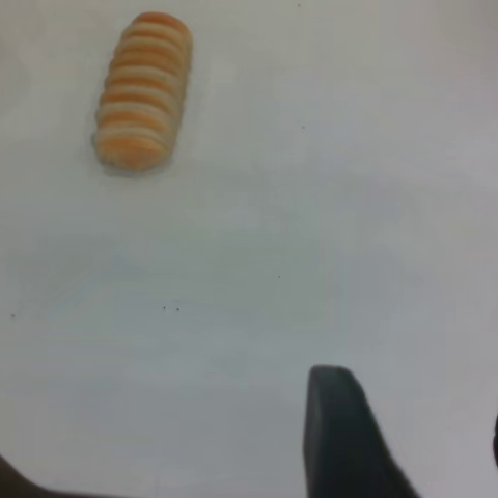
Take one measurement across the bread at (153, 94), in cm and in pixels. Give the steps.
Actual span ≈ 6.4 cm
Edge pixels: (105, 82), (185, 102)
Span in pixels = √((185 − 105)² + (102 − 82)²) = 82 px
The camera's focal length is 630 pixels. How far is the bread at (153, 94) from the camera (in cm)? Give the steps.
Depth = focal length × actual span / span in pixels = 630 × 6.4 / 82 = 49.2 cm
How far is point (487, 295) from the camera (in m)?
0.449
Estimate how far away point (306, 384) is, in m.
0.419
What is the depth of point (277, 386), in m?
0.418
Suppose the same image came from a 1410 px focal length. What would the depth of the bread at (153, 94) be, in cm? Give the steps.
Depth = focal length × actual span / span in pixels = 1410 × 6.4 / 82 = 110.0 cm
